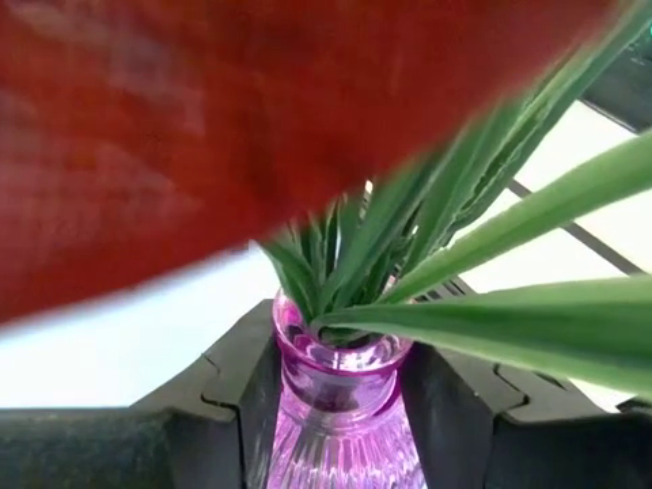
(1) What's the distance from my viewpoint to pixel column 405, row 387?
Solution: 9.4 cm.
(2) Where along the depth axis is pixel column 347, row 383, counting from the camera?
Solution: 9.1 cm.
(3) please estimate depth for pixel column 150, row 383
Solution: 18.5 cm.
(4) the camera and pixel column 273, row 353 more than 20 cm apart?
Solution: No.
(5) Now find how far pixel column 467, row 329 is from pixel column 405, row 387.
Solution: 3.0 cm.
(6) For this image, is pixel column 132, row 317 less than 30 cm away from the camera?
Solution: Yes.
